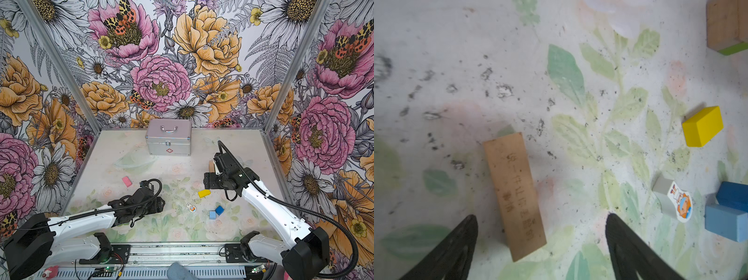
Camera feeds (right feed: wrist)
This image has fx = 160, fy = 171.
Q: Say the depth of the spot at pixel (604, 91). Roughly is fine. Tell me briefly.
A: 15 cm, roughly.
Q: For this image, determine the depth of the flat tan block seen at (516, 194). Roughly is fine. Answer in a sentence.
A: The camera is 10 cm from the flat tan block seen at (516, 194).
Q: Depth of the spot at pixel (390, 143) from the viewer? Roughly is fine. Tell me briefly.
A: Roughly 8 cm.
